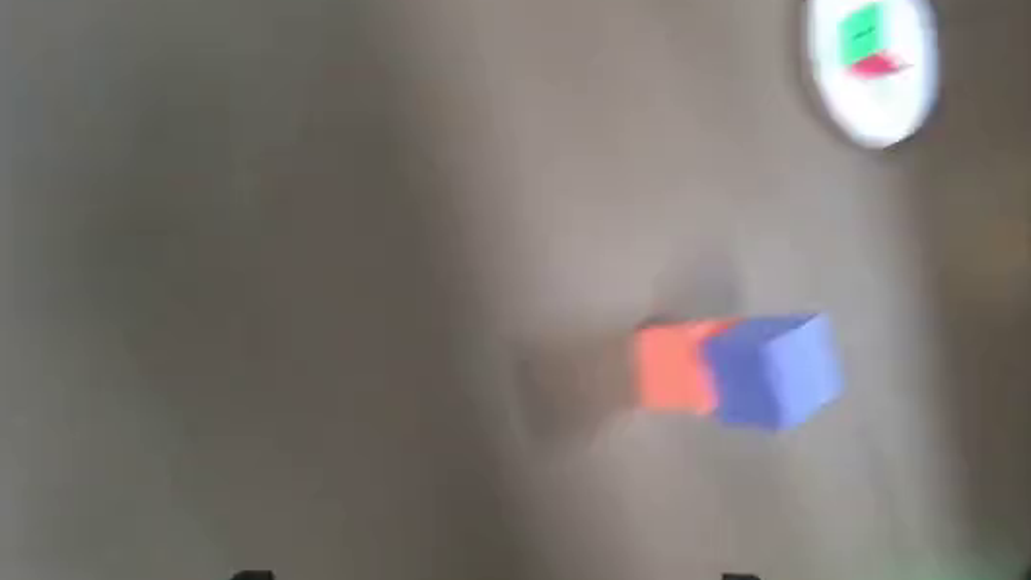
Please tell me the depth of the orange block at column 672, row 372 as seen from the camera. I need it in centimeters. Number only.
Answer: 54.0
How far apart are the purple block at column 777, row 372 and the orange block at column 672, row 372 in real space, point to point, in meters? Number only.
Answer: 0.086
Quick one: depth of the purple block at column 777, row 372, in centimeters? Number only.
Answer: 47.5
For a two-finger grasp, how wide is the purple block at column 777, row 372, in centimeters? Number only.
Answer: 8.5
